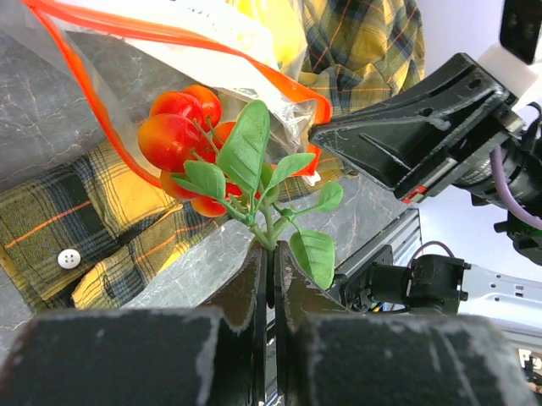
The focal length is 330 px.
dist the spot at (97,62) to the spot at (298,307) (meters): 0.24
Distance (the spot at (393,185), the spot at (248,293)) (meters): 0.20
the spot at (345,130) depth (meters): 0.23
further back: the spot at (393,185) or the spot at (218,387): spot at (393,185)
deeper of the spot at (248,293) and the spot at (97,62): spot at (97,62)
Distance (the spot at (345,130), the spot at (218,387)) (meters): 0.21
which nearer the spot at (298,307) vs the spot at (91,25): spot at (298,307)
